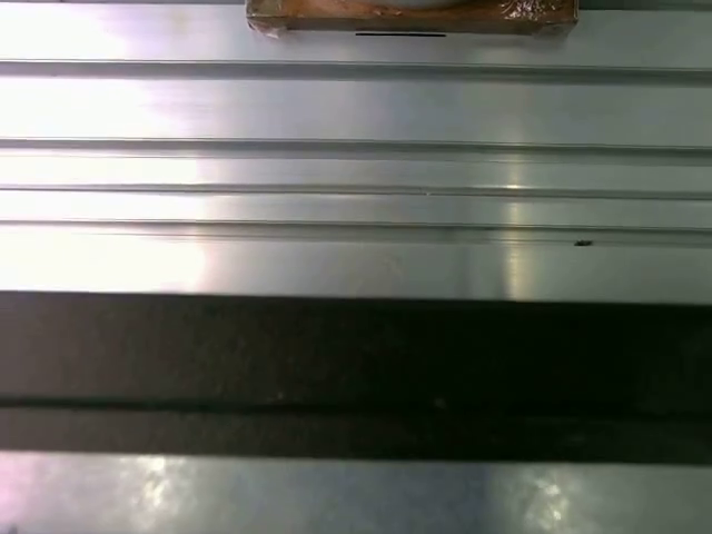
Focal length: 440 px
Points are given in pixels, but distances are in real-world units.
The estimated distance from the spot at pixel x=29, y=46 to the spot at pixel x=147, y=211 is 4in.
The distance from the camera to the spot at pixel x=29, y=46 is 9in.
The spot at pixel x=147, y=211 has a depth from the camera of 9in.
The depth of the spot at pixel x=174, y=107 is 9in.
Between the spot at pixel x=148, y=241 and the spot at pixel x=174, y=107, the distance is 3in.
